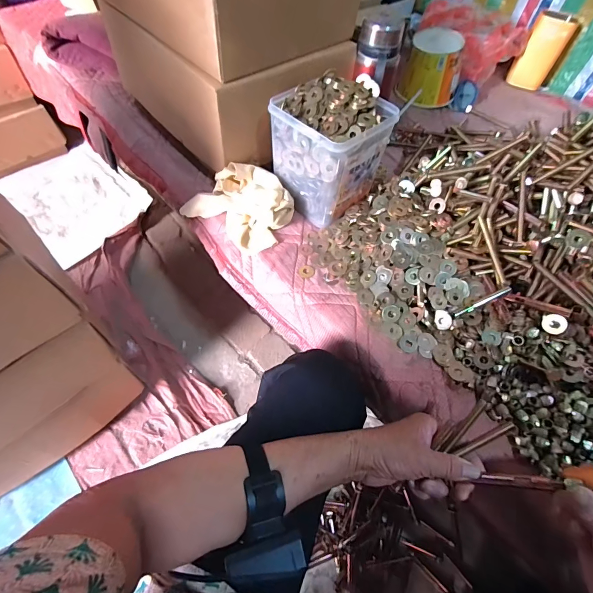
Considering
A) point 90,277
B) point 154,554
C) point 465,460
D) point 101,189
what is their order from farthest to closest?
1. point 101,189
2. point 90,277
3. point 465,460
4. point 154,554

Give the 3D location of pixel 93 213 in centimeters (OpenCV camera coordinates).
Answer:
(-67.2, -27.7, 113.2)

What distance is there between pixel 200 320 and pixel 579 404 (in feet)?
2.806

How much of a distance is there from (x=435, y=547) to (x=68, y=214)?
1.361m

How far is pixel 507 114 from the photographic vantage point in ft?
2.621

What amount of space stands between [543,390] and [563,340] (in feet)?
0.218

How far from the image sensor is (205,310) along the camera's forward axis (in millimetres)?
1009

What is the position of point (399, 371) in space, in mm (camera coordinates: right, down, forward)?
(135, 99, 449)

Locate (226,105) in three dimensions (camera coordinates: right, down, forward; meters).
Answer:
(-0.102, -0.279, 0.499)

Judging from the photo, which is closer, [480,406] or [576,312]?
[480,406]

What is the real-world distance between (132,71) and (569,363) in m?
0.865

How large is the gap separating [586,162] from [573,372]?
0.284 meters

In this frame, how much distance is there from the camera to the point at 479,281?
49.5cm

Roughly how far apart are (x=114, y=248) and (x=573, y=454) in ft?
3.708

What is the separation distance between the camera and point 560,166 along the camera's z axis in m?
0.475

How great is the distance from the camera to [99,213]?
1.131 metres

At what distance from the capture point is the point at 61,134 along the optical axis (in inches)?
47.31

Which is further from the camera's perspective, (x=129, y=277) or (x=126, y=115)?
(x=129, y=277)

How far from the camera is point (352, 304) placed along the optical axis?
0.500 metres

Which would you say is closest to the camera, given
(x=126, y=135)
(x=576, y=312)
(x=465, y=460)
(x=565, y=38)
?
(x=465, y=460)

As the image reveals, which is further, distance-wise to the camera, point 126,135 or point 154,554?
point 126,135

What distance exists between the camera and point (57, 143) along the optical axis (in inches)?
47.46

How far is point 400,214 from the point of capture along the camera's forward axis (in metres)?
0.534
